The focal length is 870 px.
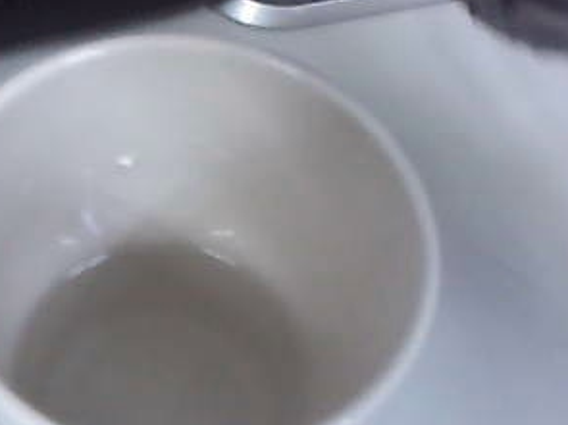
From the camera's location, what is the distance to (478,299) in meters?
0.293

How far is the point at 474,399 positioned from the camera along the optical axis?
0.274 metres

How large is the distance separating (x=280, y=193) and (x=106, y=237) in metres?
0.044

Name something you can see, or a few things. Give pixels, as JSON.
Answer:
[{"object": "white cup", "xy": [180, 291]}]

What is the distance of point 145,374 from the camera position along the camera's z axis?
252 mm

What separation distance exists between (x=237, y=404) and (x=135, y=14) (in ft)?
0.471

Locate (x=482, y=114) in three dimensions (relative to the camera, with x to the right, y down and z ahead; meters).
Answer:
(0.074, -0.036, 0.335)

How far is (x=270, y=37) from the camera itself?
336mm

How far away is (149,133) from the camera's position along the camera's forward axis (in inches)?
7.11

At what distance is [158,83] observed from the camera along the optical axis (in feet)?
0.560

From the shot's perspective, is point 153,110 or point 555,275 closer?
point 153,110

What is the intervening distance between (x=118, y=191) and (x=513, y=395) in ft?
0.499

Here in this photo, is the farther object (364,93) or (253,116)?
(364,93)

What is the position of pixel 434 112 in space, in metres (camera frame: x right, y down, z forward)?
(0.056, -0.037, 0.332)

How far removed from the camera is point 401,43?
13.65 inches

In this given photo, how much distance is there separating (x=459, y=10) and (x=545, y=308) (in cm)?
13.1

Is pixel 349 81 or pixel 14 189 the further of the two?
pixel 349 81

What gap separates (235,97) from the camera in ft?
0.572
